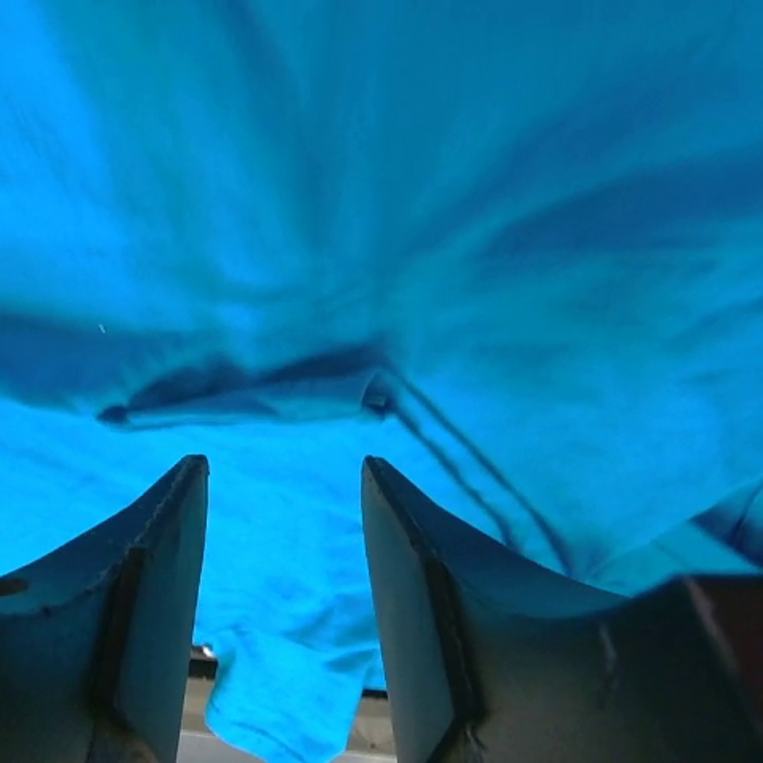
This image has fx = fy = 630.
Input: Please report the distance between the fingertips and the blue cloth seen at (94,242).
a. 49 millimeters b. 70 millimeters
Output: b
